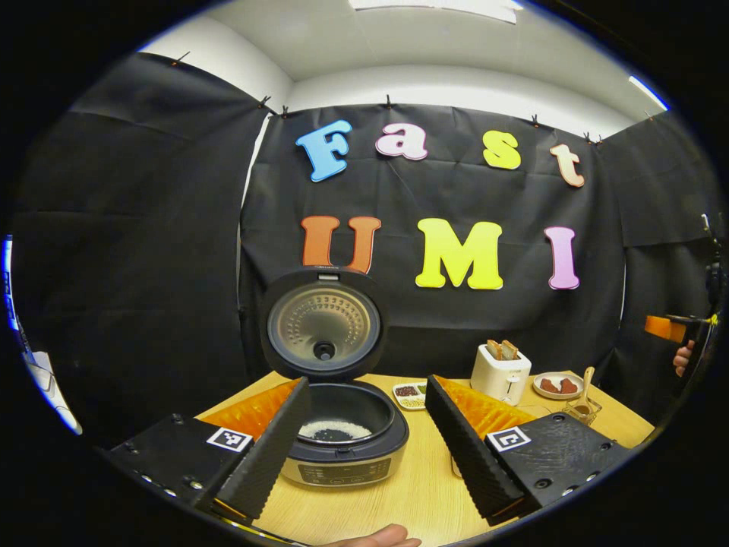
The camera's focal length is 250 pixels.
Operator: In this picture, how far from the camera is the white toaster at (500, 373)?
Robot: roughly 17.6 inches
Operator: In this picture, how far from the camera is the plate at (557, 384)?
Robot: roughly 18.9 inches
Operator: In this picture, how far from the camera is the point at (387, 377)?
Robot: roughly 28.5 inches
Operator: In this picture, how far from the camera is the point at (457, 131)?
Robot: roughly 32.5 inches
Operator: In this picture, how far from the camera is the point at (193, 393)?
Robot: roughly 26.7 inches
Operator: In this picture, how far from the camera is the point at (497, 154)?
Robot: roughly 31.3 inches
